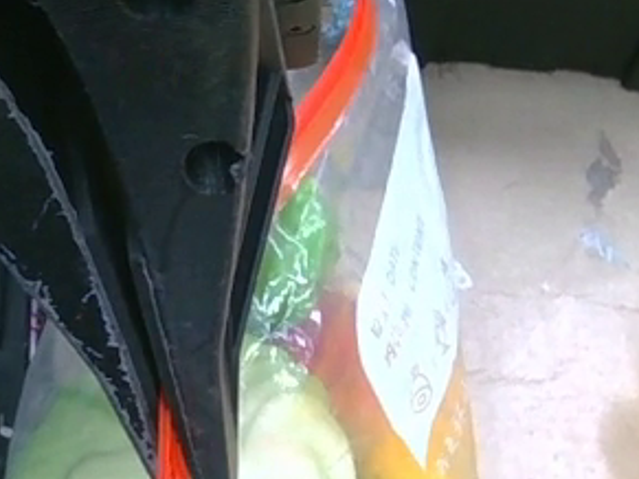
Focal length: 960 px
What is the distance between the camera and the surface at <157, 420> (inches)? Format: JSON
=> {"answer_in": 6.1}
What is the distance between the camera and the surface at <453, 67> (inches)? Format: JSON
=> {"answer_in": 19.8}
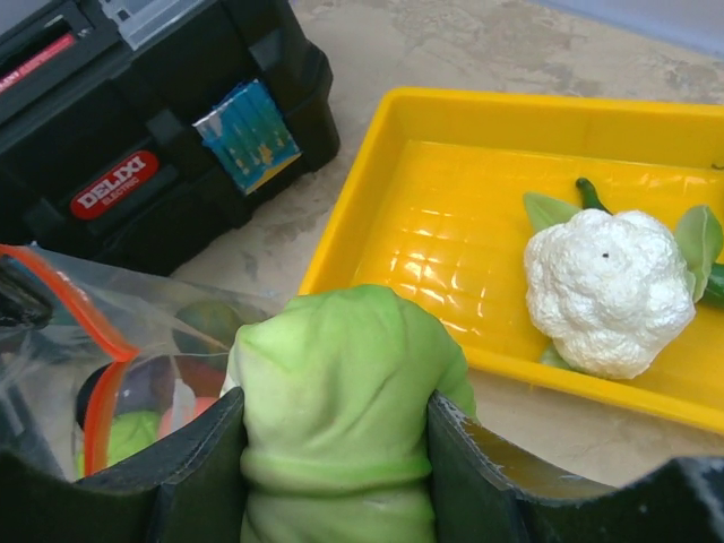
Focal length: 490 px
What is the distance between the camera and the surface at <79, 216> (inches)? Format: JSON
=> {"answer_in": 15.4}
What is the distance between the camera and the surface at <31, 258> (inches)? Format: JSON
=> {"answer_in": 8.4}
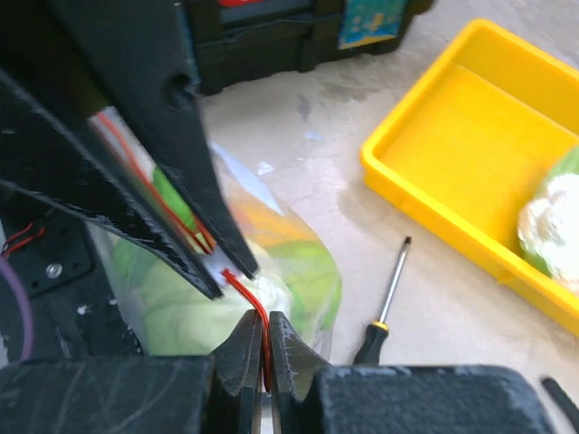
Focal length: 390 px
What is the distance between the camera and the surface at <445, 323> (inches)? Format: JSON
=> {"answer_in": 15.3}
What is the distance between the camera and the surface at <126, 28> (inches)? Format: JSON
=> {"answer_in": 2.7}
